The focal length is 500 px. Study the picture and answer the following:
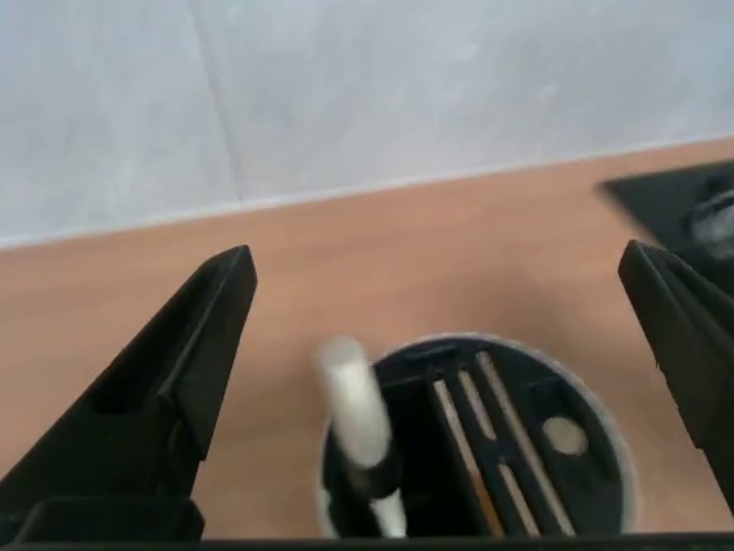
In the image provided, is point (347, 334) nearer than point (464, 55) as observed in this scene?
Yes

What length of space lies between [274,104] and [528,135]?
1.267 feet

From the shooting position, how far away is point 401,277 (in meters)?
0.59

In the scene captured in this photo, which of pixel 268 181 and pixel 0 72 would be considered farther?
pixel 268 181

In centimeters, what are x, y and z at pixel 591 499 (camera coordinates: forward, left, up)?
(19.7, -9.3, -9.3)

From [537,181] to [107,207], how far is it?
0.61 m

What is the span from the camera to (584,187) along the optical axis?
0.74 meters

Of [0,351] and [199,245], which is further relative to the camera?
[199,245]

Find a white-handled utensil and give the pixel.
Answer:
[352, 406]

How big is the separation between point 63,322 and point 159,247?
0.449ft

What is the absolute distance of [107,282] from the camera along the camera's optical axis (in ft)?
1.90

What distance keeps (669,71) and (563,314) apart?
1.558 ft

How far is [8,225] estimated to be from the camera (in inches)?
26.25

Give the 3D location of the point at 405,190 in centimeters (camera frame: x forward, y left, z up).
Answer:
(72.1, -5.6, 12.3)

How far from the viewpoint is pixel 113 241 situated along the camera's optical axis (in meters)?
0.63

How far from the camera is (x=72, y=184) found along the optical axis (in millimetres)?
652

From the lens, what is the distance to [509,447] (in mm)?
216

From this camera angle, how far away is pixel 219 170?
0.69 metres
